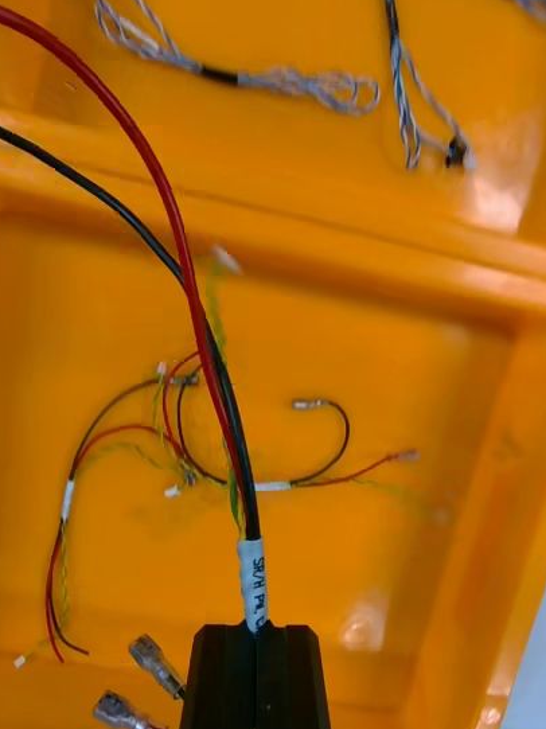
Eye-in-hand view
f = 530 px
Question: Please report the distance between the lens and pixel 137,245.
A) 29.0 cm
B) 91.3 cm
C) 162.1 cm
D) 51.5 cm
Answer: A

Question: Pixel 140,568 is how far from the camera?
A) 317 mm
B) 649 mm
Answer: A

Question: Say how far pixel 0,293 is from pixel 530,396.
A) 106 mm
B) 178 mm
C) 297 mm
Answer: C

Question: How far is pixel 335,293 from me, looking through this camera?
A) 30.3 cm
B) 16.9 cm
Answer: A

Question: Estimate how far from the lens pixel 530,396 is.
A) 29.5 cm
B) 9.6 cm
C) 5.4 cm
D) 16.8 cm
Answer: A

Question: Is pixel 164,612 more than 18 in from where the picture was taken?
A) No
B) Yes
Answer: A

